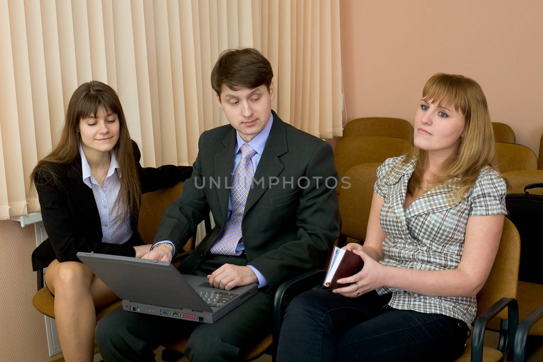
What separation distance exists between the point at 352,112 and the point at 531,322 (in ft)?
9.91

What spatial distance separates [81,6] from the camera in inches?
89.5

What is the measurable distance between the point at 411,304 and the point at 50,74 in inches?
69.5

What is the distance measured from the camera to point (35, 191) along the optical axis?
2189 millimetres

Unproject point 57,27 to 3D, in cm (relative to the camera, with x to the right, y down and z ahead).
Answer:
(-93, -67, 220)

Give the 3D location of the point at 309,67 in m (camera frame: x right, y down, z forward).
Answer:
(0.27, -0.83, 3.69)

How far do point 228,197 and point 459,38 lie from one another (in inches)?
99.8

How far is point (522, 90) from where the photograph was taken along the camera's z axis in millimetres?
3441

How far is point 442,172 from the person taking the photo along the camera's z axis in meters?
1.69

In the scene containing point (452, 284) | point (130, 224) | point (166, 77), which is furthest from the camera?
point (166, 77)

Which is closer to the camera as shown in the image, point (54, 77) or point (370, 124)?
point (54, 77)

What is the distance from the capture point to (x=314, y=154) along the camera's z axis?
1.87 meters

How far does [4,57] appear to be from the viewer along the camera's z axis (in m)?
2.05

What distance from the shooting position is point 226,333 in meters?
1.58

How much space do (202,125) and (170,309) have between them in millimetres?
1503

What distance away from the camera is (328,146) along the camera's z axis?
1921mm

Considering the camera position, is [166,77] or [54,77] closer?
[54,77]

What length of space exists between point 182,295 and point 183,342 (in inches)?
11.8

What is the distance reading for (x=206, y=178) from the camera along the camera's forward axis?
2051mm

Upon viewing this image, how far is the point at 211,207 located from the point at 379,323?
32.4 inches

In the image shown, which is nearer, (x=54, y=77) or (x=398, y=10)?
(x=54, y=77)

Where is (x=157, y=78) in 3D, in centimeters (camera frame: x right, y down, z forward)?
(-60, -54, 266)

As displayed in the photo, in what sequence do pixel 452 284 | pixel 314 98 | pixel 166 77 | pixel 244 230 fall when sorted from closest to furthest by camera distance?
pixel 452 284 → pixel 244 230 → pixel 166 77 → pixel 314 98
